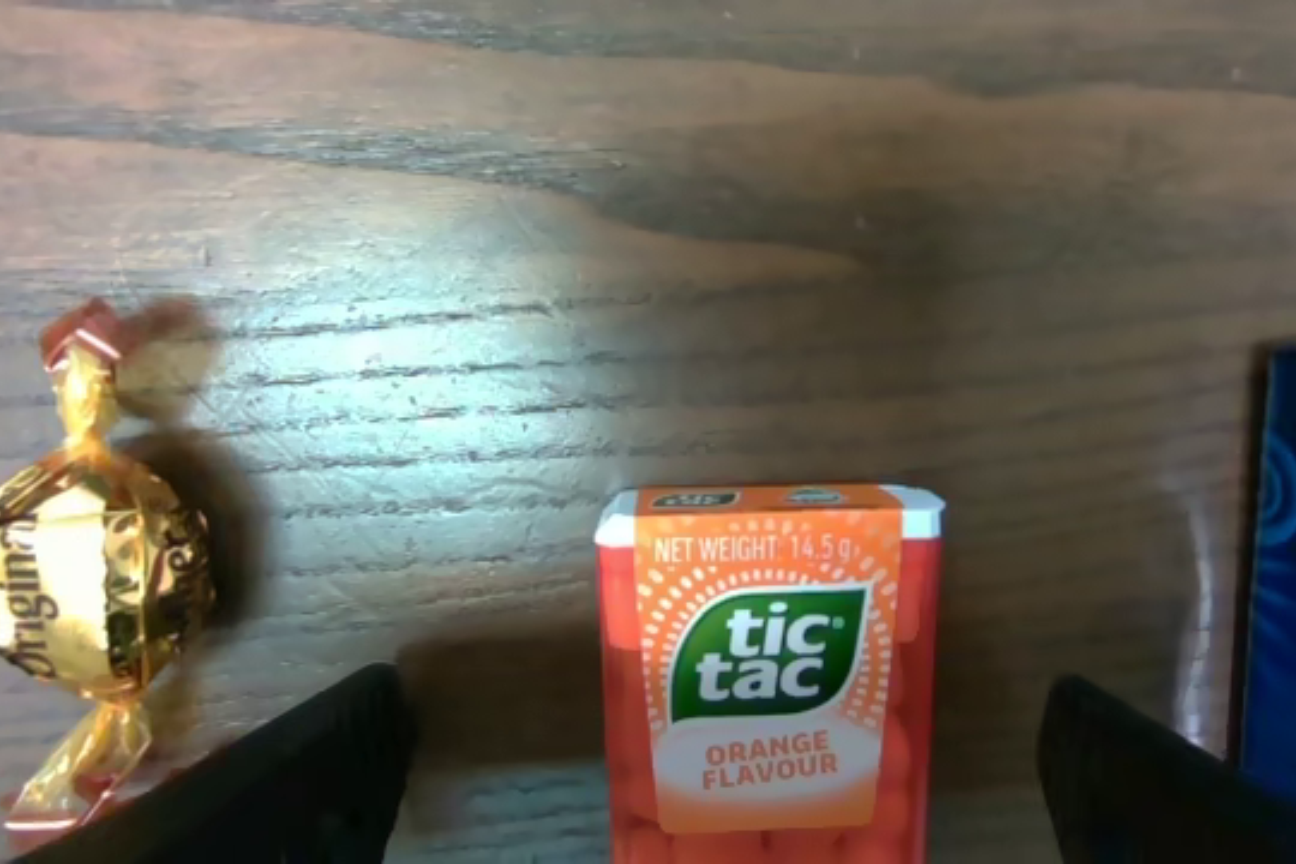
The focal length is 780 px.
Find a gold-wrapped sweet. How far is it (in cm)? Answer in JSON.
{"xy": [87, 538], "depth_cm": 8.3}
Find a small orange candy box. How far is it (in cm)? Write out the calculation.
Position in the image: (764, 579)
Endpoints: (603, 674), (932, 674)
Size in the image = 932 - 603 = 329 px
Real size: about 3.7 cm
Depth = focal length * real size / size in the image = 780 * 3.7 / 329 = 8.8 cm
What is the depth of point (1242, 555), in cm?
10.8
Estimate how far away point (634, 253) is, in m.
0.097
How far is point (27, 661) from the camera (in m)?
0.083
